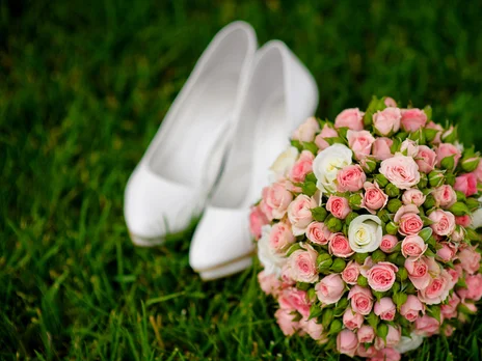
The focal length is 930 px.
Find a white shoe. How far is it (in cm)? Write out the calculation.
Pixel: (252, 159)
Edges: (207, 279), (292, 53)
Apparent size = sqrt((292 - 207)^2 + (279 - 53)^2) = 241 px
True size: about 26.2 cm
Distance from the camera = focal length * true size / apparent size = 930 * 26.2 / 241 = 101.1 cm
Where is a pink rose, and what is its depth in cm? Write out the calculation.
Pixel: (300, 213)
Edges: (295, 234), (305, 195)
Apparent size = sqrt((305 - 295)^2 + (234 - 195)^2) = 40 px
True size: about 3.4 cm
Distance from the camera = focal length * true size / apparent size = 930 * 3.4 / 40 = 79.0 cm
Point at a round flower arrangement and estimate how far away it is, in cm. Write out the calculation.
Pixel: (380, 230)
Edges: (276, 311), (478, 154)
Apparent size = sqrt((478 - 276)^2 + (311 - 154)^2) = 256 px
True size: about 21.7 cm
Distance from the camera = focal length * true size / apparent size = 930 * 21.7 / 256 = 78.8 cm
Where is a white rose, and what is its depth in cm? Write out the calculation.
Pixel: (269, 253)
Edges: (262, 226), (275, 274)
Apparent size = sqrt((275 - 262)^2 + (274 - 226)^2) = 50 px
True size: about 4.4 cm
Distance from the camera = focal length * true size / apparent size = 930 * 4.4 / 50 = 81.8 cm
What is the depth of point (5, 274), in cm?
94.2
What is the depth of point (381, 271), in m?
0.760
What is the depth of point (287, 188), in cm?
80.5
